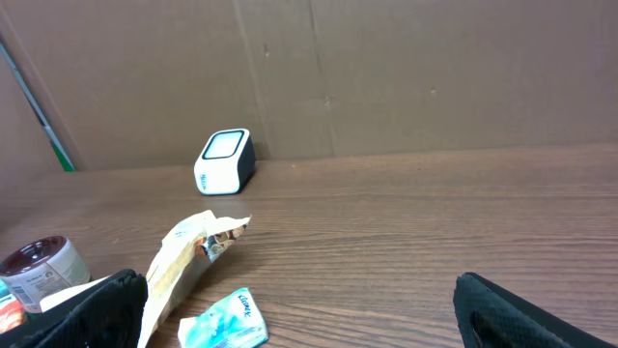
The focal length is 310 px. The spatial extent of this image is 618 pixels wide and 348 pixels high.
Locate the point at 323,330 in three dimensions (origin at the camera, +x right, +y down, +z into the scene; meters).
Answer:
(0.016, 0.148, 0.293)

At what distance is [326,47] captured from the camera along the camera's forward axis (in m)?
0.56

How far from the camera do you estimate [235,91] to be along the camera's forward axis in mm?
658

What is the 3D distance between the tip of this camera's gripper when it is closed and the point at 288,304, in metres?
0.25

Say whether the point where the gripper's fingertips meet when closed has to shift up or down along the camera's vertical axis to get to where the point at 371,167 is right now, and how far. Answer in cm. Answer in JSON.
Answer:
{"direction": "up", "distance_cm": 4.4}

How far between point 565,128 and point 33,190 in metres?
1.20

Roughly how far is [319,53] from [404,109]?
0.610ft

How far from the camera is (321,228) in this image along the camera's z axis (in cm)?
43.7

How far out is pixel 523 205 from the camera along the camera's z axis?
0.40 meters

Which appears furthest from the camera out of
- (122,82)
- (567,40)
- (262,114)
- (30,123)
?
(30,123)

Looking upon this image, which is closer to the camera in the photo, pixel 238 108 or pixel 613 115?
pixel 613 115

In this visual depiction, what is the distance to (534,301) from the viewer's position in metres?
0.28

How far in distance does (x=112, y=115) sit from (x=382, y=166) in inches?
27.27

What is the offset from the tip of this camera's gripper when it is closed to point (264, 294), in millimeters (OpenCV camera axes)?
(-47, 100, 251)

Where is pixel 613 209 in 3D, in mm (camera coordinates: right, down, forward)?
(360, 43, 365)

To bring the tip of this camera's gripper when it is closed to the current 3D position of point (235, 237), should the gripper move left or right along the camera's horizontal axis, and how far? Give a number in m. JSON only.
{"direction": "left", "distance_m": 0.082}

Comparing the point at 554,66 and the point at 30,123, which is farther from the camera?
the point at 30,123

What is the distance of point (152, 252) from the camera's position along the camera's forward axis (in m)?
0.46

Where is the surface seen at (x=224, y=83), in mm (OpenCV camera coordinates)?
(-172, -187, 657)

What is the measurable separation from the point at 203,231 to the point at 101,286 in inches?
11.17

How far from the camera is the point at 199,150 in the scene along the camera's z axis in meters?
0.76

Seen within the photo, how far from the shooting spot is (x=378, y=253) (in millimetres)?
370

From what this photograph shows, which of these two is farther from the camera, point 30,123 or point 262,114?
point 30,123

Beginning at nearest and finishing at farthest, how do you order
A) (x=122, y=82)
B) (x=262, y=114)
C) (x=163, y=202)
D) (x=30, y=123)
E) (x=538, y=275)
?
(x=538, y=275), (x=163, y=202), (x=262, y=114), (x=122, y=82), (x=30, y=123)

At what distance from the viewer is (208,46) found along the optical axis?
0.63 metres

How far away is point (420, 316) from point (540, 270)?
0.13 m

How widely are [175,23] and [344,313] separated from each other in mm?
624
